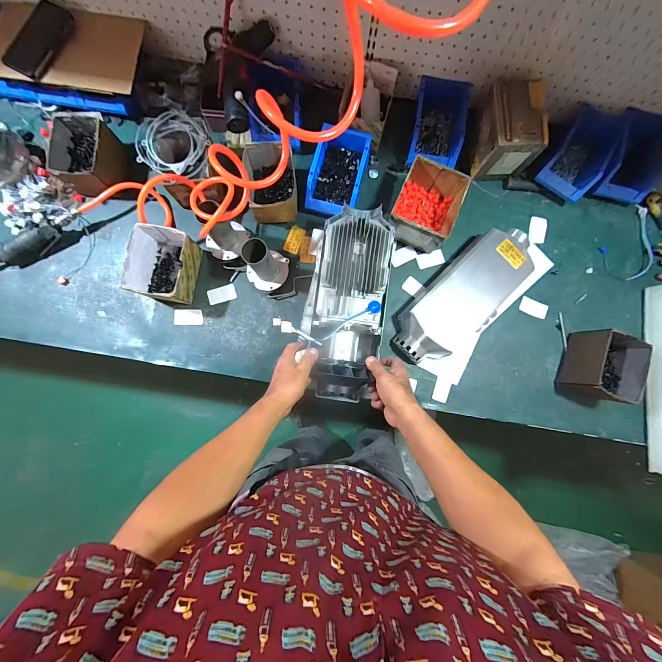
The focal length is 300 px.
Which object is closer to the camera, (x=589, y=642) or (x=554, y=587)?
(x=589, y=642)

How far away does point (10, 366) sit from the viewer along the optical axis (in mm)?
1524

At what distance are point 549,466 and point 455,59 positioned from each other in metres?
1.844

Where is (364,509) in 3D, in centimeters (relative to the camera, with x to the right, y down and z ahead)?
(3.7, 19.6, 33.2)

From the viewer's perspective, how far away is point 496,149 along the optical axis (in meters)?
0.643

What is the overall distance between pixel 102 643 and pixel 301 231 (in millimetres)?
703

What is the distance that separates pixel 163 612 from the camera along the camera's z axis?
189 millimetres

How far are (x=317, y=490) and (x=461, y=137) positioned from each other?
0.769m

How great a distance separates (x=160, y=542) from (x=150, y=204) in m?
0.732

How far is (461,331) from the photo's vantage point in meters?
0.696

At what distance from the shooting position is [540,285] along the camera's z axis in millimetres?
747

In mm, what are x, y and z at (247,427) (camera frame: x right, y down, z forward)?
(-119, 137, 433)

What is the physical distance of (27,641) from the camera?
19.0 centimetres

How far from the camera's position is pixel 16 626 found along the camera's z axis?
0.192 metres

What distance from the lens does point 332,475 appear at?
395mm

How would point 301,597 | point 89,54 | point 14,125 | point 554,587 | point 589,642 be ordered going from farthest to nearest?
point 14,125, point 89,54, point 554,587, point 589,642, point 301,597

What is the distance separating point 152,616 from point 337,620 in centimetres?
11.4

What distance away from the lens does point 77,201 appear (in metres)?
0.739

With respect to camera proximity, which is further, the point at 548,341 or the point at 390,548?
the point at 548,341

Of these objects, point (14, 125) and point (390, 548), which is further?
point (14, 125)

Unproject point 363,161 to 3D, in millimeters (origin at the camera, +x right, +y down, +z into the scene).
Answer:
(72, -375, 669)

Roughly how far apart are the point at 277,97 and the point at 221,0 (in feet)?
0.603

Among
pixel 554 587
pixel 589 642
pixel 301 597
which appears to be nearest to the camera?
pixel 301 597
